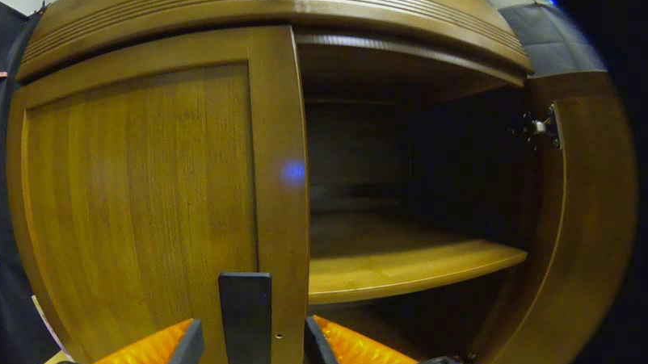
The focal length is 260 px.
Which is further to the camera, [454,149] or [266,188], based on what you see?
[454,149]

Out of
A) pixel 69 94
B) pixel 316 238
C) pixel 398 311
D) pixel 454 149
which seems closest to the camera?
pixel 69 94

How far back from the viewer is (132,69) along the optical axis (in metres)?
0.138

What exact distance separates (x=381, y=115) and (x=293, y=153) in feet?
1.481

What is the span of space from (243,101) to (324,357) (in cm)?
17.5

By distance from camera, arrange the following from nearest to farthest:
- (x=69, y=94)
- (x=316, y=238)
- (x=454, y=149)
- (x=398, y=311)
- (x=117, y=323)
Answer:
(x=69, y=94) < (x=117, y=323) < (x=316, y=238) < (x=454, y=149) < (x=398, y=311)

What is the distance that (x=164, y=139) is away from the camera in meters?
0.151

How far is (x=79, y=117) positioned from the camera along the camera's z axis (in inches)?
5.14

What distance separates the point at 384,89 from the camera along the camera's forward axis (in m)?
0.407

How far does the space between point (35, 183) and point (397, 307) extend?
2.358 ft

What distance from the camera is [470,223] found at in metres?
0.352

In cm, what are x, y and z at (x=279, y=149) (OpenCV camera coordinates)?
(-2.8, -2.4, 16.6)

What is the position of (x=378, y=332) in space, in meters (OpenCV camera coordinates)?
(0.145, 0.361, 0.470)

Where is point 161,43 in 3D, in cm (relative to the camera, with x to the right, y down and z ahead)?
(-11.3, -12.6, 14.2)

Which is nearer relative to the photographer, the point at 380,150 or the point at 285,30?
the point at 285,30

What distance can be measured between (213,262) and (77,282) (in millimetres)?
143

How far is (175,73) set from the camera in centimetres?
14.9

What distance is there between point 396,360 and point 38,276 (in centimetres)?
30.7

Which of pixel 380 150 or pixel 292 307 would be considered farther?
pixel 380 150

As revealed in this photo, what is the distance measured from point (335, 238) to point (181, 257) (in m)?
0.212

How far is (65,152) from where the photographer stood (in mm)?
129

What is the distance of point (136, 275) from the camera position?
0.149 m

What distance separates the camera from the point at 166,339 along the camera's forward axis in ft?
0.277
